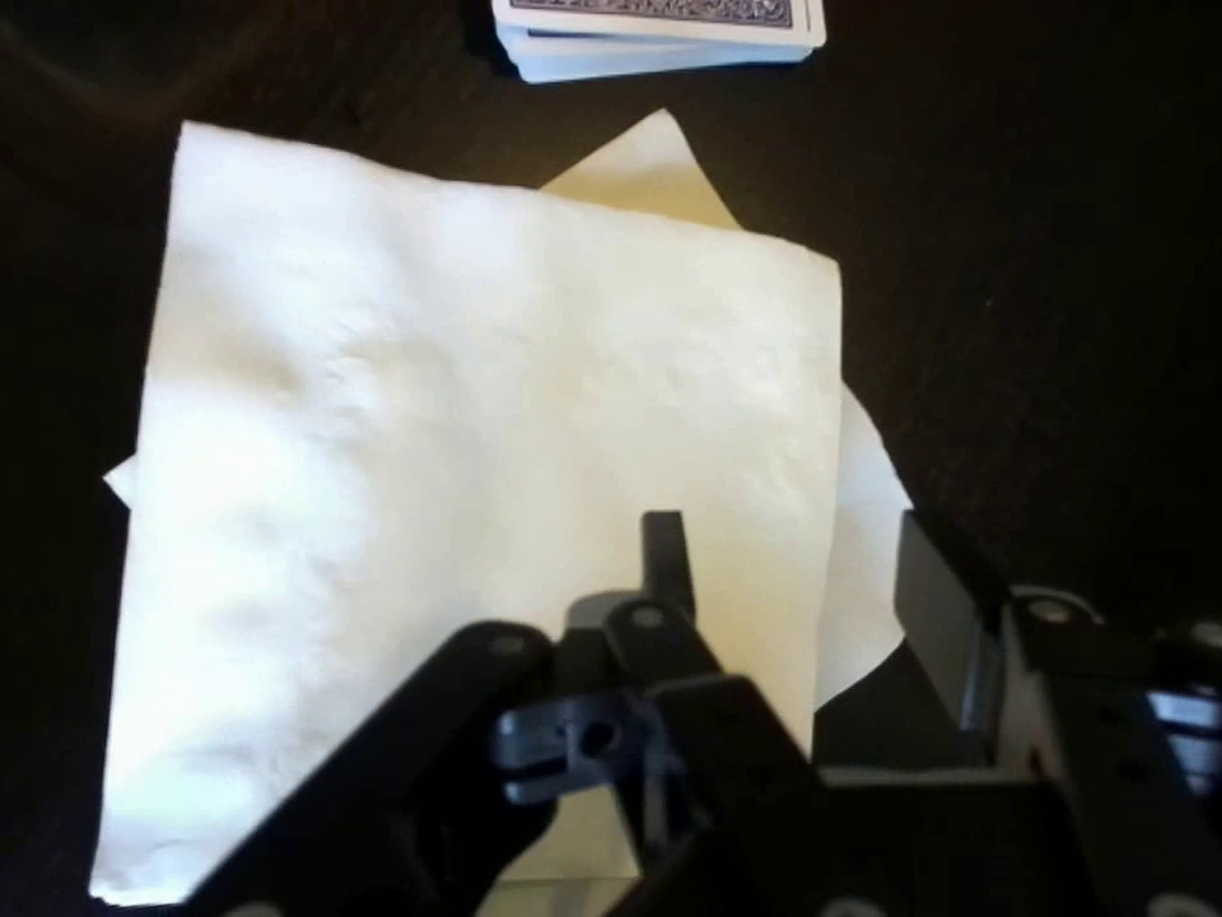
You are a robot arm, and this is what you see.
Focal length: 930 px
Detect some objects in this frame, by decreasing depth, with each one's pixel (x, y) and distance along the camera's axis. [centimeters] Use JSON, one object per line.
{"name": "white paper napkin", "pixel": [652, 167], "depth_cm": 24.9}
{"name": "white paper napkin", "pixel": [386, 412], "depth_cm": 20.0}

